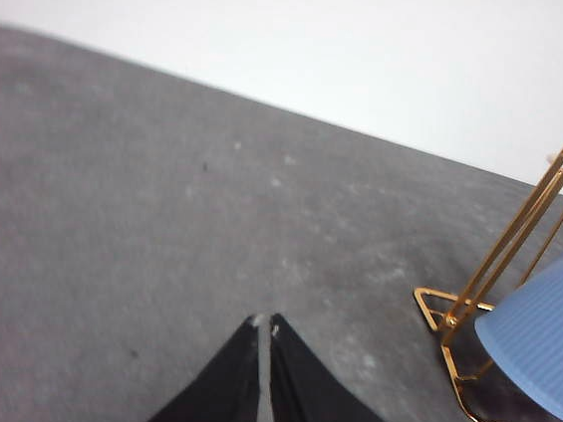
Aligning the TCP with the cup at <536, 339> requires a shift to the right.
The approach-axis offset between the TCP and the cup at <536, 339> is 11 cm.
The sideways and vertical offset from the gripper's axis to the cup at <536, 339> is 15 cm right and 8 cm down.
